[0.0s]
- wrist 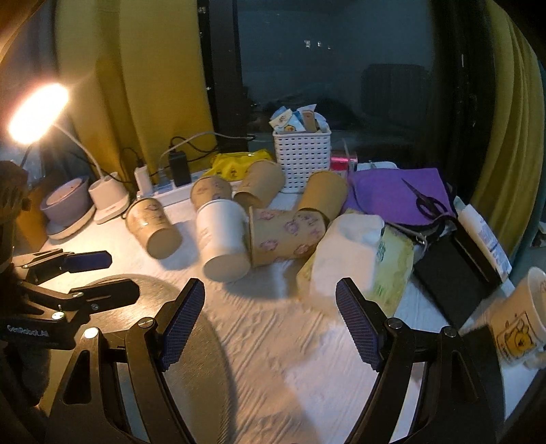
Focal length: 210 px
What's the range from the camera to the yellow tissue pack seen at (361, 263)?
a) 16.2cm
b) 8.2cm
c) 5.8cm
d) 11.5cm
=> a
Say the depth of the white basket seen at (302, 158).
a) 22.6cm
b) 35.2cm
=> b
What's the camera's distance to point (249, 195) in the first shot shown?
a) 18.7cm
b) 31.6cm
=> b
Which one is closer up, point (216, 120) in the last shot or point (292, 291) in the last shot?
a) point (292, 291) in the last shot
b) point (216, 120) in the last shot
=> a
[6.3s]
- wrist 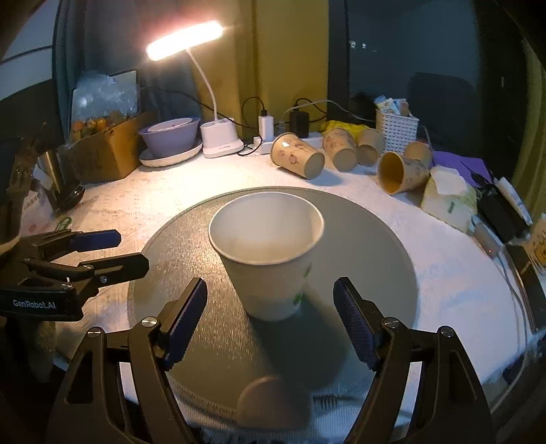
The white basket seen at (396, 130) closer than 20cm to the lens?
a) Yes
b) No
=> b
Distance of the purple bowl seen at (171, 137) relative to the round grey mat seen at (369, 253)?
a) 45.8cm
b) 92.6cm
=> a
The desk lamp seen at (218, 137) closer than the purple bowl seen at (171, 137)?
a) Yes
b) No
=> b
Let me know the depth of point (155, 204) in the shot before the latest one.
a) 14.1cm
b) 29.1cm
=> b
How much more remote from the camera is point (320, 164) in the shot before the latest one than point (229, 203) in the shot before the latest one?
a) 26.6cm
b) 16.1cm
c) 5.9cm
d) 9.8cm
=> d
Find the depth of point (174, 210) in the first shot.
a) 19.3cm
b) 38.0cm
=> b
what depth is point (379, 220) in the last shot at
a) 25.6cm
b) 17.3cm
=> a
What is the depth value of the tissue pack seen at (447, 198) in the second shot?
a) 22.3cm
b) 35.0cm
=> a
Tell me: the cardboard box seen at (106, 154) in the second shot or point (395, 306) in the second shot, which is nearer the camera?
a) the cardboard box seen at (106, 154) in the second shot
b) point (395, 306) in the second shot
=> b
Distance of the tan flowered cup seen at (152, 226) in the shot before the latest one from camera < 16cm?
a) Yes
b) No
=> b
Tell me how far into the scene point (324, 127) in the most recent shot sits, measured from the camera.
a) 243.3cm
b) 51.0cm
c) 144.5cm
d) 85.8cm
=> b
